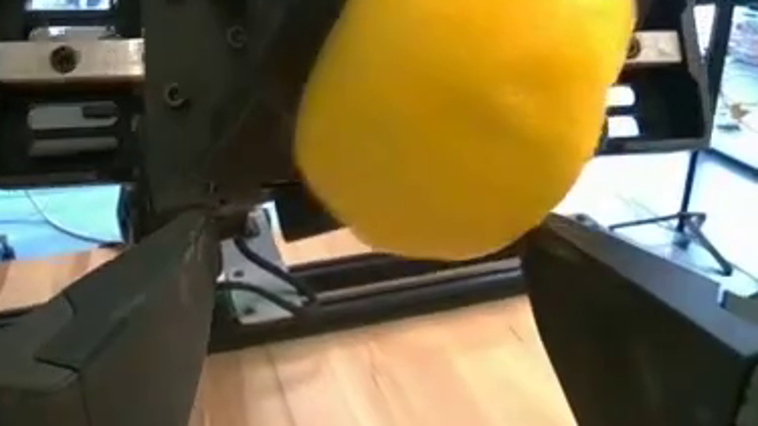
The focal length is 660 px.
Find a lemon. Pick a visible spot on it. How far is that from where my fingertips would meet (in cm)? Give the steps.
Where the fingertips would meet: at (382, 235), depth ≈ 10.9 cm
Lemon: at (471, 43), depth ≈ 8.0 cm
Ahead = object depth - fingertip depth = 8.0 - 10.9 = -2.9 cm
Right of the fingertips ≈ 0.8 cm
Down from the fingertips ≈ -2.8 cm
Total distance = sqrt(ahead^2 + right^2 + down^2) = sqrt((-2.9)^2 + 0.8^2 + (-2.8)^2) = 4.1 cm
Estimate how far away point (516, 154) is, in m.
0.09
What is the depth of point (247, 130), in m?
0.12
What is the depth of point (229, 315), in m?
0.50
